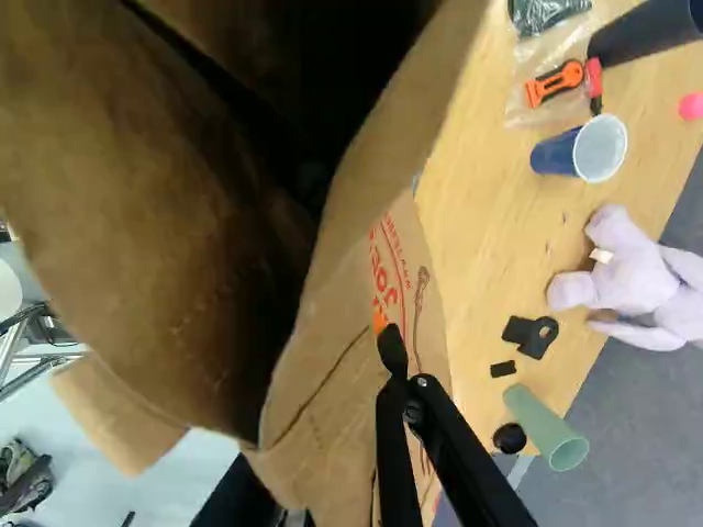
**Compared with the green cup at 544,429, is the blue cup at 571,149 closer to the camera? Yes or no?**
Yes

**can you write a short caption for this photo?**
a black gripper reaches over a brown paper bag beside a wooden table scattered with cups, small parts and a plush toy.

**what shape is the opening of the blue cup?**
its opening is round.

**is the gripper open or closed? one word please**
closed

